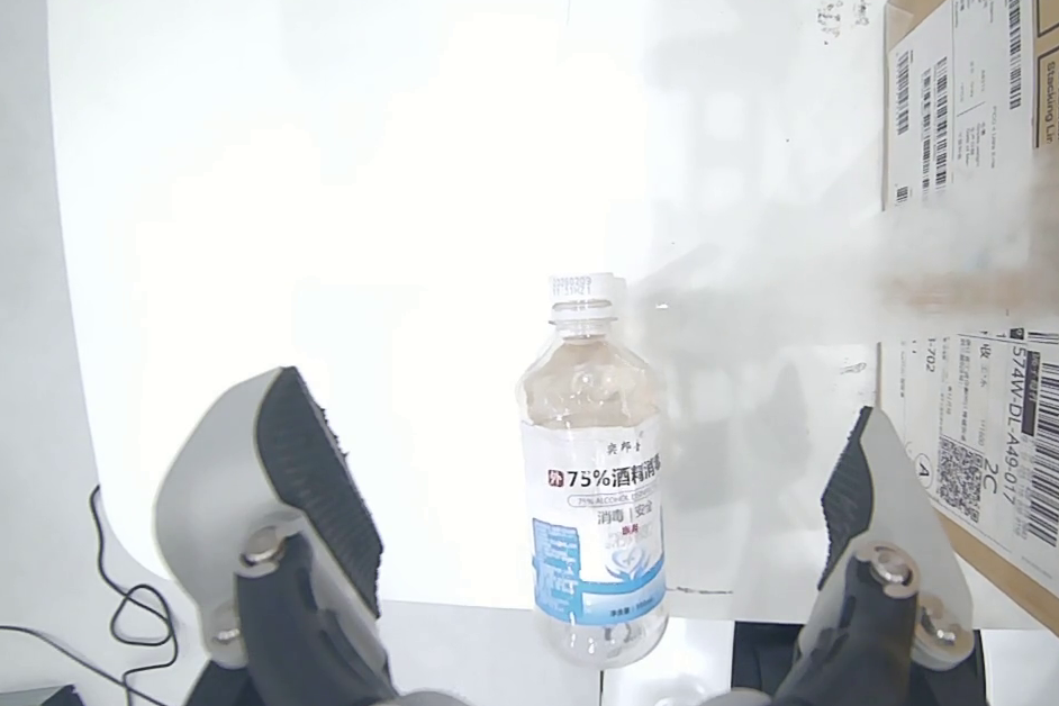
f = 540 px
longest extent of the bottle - 17.6 centimetres
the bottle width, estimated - 6.0 centimetres
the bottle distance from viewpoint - 22.8 centimetres
